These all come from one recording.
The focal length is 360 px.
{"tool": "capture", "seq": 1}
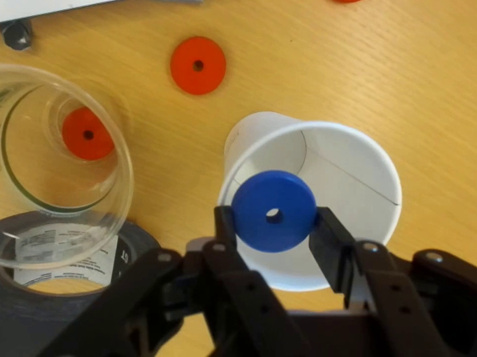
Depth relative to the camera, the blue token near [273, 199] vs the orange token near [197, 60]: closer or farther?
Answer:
closer
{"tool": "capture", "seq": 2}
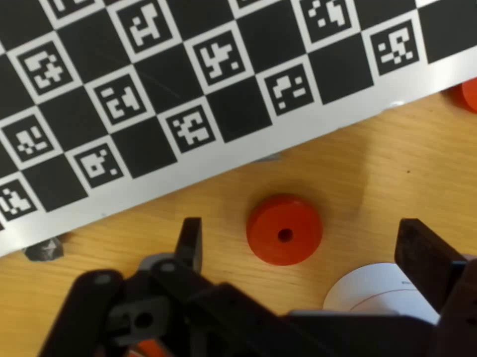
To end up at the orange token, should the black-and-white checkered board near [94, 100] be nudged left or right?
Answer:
right
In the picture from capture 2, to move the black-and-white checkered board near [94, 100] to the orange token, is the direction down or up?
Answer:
down
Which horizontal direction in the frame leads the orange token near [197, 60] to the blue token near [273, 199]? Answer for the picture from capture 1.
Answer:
right
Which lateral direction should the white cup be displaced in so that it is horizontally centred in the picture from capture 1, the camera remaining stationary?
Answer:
left
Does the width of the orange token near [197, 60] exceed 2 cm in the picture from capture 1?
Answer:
yes
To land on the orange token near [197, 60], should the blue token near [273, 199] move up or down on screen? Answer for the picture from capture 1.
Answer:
up
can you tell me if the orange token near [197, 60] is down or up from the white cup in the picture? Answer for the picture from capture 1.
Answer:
up
